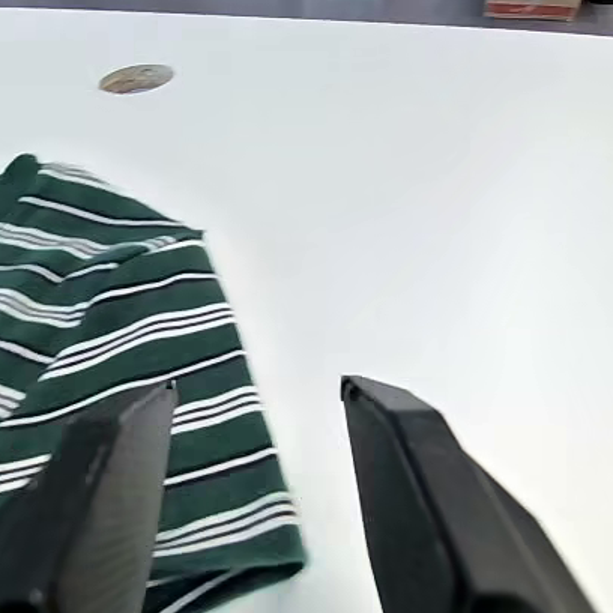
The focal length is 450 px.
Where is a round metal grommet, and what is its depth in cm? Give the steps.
Location: (135, 80)
Edges: (101, 79), (170, 79)
Size in the image = 170 - 101 = 69 px
True size ≈ 5.2 cm
Depth = focal length * true size / size in the image = 450 * 5.2 / 69 = 33.9 cm
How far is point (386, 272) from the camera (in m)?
0.199
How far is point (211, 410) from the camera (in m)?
0.156
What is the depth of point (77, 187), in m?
0.245
